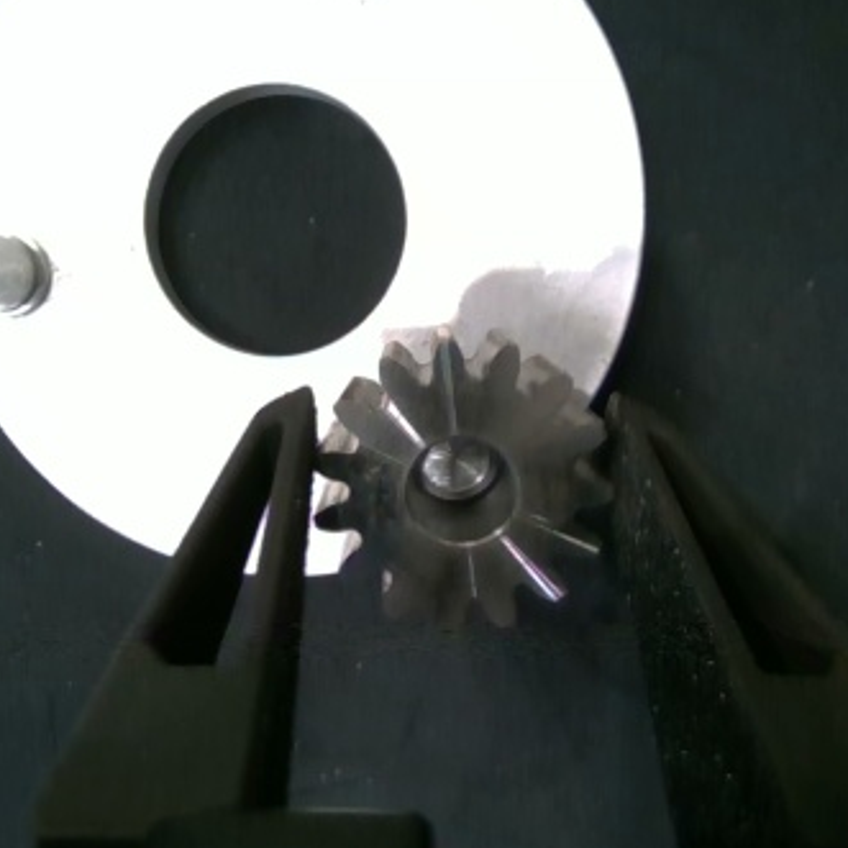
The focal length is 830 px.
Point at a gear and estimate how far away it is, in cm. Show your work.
Position in the image: (454, 457)
Edges: (463, 354), (463, 621)
Apparent size = 621 - 354 = 267 px
Physical size ~ 3.8 cm
Depth = focal length * physical size / apparent size = 830 * 3.8 / 267 = 11.8 cm
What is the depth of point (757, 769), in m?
0.071
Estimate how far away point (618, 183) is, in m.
0.153
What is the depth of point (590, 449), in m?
0.119
